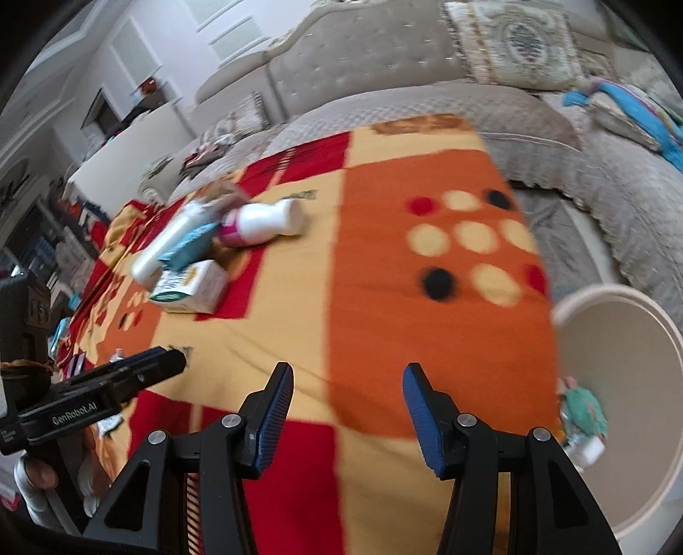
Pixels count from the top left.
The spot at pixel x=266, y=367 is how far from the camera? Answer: 19.1 cm
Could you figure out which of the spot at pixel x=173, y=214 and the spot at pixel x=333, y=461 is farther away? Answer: the spot at pixel x=173, y=214
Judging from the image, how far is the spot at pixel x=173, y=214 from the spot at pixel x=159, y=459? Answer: 74.9 cm
